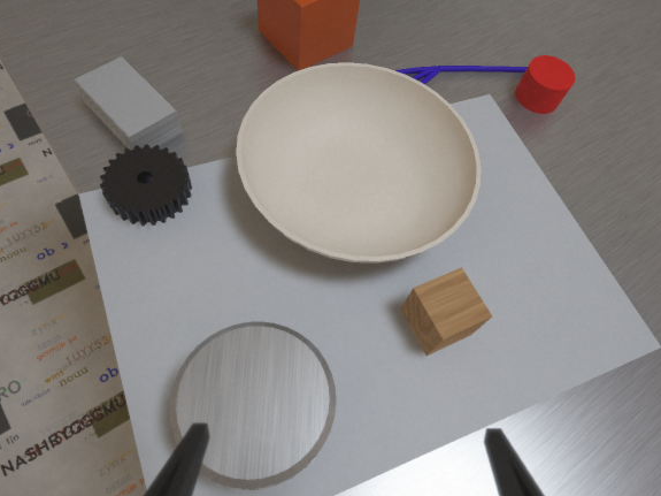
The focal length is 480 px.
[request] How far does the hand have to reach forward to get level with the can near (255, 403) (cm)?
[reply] The approach depth from the fingertips to the can near (255, 403) is about 10.1 cm.
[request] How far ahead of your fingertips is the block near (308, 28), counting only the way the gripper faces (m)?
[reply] Measured along the approach axis, the fingertips are short of the block near (308, 28) by 0.326 m.
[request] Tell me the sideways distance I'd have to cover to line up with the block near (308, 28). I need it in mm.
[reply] Laterally, the block near (308, 28) lies away from the gripper tips by 32 mm to the left.
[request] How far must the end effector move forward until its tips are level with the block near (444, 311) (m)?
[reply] The forward offset of the block near (444, 311) from the gripper's fingertips along the gripper's pointing direction is 0.154 m.
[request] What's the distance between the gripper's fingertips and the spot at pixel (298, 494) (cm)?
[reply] The spot at pixel (298, 494) is located 17.0 cm from the end effector's fingertips.
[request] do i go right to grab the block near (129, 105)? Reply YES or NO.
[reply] NO
